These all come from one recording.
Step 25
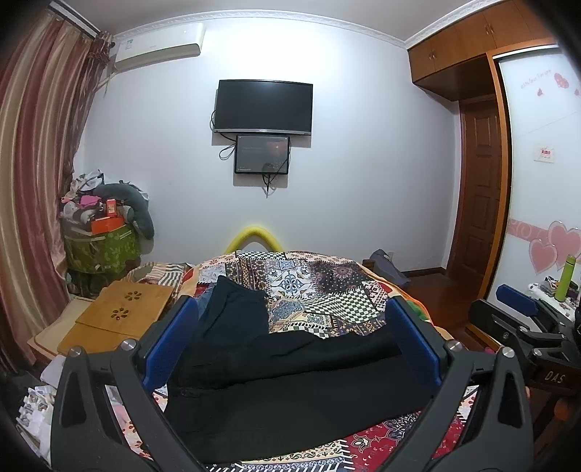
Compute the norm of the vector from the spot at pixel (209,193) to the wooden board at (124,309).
114.5 cm

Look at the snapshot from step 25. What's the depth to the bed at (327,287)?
88.5 cm

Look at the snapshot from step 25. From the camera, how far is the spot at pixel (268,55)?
137.1 cm

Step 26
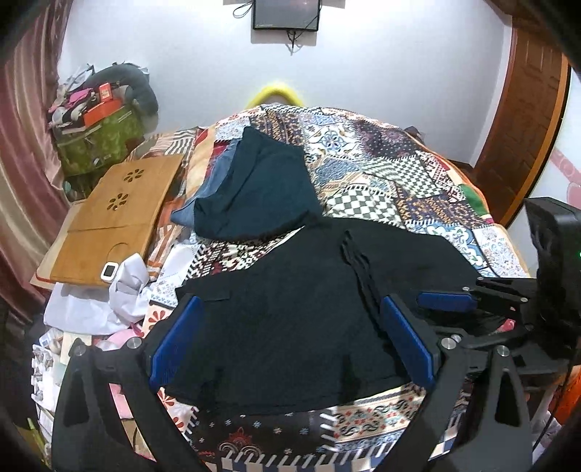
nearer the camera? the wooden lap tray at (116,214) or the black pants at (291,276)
the black pants

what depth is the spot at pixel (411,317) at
8.5 cm

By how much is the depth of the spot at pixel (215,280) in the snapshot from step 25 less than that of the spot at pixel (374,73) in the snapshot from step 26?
37.9 cm

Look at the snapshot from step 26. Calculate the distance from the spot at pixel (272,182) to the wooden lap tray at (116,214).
43.0 cm

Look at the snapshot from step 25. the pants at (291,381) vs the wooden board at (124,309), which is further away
the wooden board

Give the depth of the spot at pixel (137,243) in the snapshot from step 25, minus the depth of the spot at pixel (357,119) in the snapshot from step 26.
75.6 cm

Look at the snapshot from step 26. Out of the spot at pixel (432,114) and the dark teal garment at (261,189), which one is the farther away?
the spot at pixel (432,114)

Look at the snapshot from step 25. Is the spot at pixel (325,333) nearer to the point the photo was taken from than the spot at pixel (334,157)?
yep

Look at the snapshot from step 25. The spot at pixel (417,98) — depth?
165.2 cm

